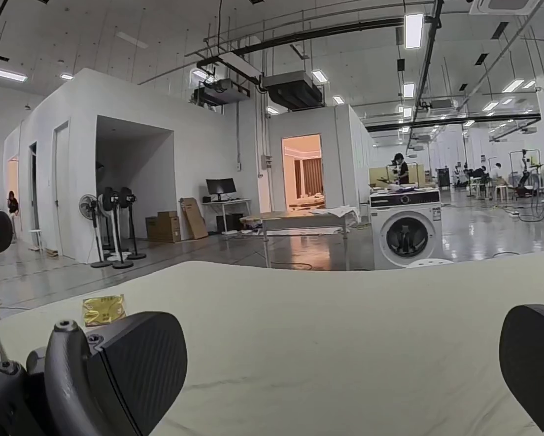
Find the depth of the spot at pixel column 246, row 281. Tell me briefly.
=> Estimated at 125 cm.
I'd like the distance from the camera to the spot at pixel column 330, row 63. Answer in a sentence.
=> That's 820 cm.
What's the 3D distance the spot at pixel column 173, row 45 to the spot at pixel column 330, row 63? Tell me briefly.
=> Around 514 cm, point to point.
